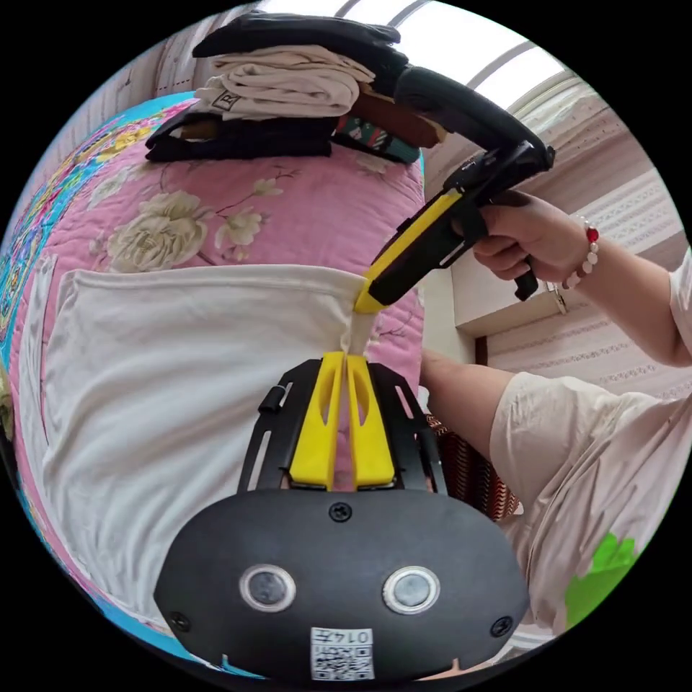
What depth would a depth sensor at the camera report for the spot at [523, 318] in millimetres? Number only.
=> 903
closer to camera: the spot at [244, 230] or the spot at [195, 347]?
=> spot at [195, 347]
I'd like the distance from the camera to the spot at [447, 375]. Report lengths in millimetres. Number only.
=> 390
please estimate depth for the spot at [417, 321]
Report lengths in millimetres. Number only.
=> 315
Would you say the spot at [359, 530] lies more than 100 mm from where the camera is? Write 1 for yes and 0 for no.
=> 0
